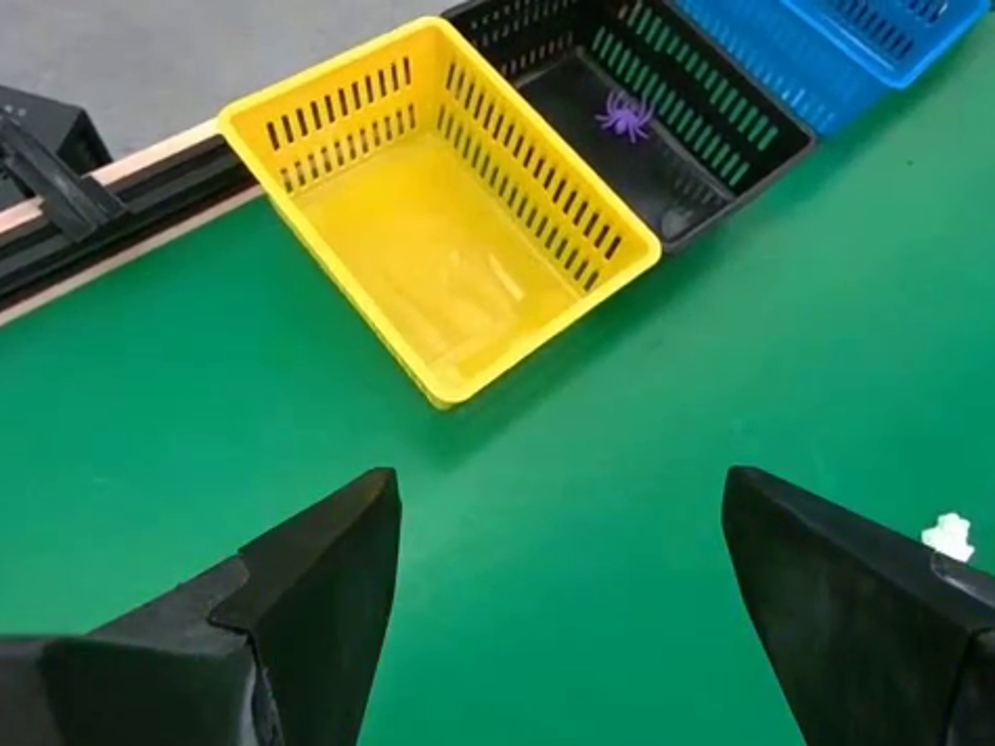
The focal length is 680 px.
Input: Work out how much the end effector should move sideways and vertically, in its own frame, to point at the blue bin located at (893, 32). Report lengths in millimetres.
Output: The in-plane displacement from the gripper axis to the blue bin located at (893, 32) amounts to 230mm to the right and 118mm up.
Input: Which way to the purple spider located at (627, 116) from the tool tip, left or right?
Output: The purple spider located at (627, 116)? right.
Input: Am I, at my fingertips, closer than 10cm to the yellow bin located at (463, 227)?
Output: no
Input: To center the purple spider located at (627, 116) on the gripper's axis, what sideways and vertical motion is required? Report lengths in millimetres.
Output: It's 57mm to the right and 67mm up in the gripper's frame.
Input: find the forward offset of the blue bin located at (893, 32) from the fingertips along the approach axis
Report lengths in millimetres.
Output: About 366mm.
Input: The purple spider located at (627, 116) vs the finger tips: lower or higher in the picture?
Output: In the picture, the purple spider located at (627, 116) appears higher than the finger tips.
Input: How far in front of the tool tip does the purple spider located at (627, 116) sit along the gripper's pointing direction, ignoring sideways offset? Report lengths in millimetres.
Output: It's 294mm.
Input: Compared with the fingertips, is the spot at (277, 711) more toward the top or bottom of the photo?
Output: The spot at (277, 711) is closer to the bottom edge than the fingertips.
